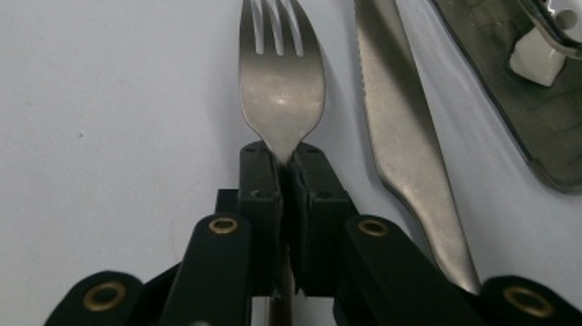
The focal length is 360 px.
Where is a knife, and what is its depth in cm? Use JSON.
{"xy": [411, 171], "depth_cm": 10.9}
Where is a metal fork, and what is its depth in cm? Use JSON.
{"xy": [279, 75], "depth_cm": 9.6}
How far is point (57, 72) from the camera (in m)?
0.12
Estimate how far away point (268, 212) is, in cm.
7.3
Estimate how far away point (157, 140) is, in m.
0.11
